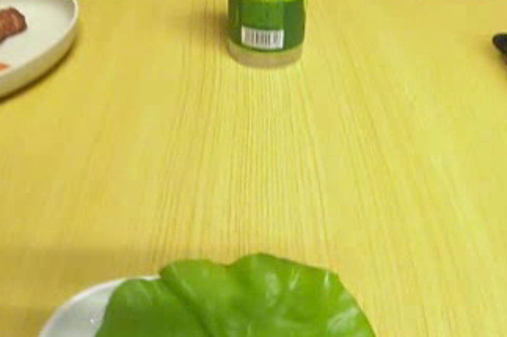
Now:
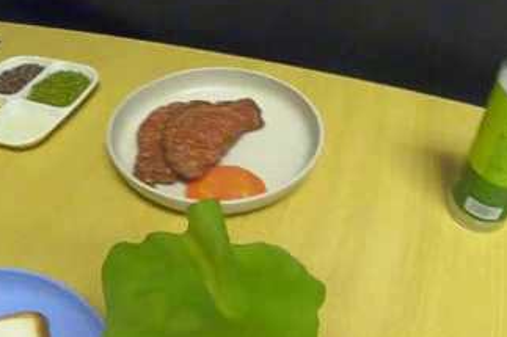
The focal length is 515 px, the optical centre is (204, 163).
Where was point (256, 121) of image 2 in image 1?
[17, 25]
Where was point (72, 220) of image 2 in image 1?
out of view
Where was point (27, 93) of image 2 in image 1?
out of view
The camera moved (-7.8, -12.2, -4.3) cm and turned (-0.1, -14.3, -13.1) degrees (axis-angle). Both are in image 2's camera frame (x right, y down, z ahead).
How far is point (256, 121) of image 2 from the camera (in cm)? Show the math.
In image 1: (17, 25)
Lens distortion: too large to triangulate
Depth by eye ≈ 50.4 cm
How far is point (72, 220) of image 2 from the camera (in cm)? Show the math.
In image 1: out of view, so can't triangulate
Depth by eye ≈ 42.5 cm
